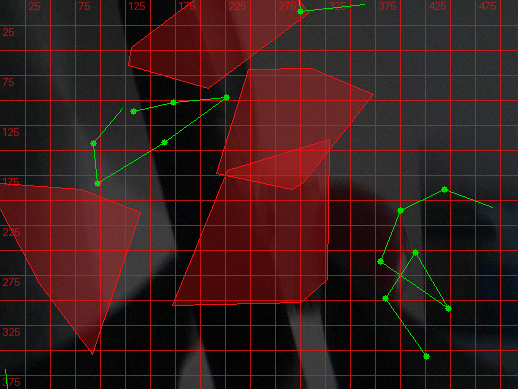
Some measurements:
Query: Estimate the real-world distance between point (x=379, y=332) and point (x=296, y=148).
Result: Somewhere around 22.7 cm.
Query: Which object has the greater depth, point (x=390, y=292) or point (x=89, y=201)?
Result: Point (x=390, y=292) is more distant.
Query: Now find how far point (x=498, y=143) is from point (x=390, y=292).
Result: The distance is about 75.5 cm.
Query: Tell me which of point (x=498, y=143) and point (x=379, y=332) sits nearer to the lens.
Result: Going with point (x=379, y=332).
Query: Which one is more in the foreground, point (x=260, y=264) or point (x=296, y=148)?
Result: Point (x=260, y=264) is the nearer one.
